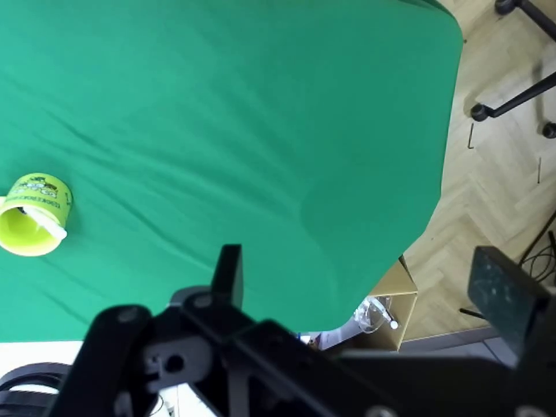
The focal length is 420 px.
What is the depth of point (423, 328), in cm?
243.3
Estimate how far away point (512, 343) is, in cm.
13.4
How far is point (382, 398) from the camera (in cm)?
7.4
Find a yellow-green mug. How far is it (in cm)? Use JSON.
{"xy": [39, 191], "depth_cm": 59.9}
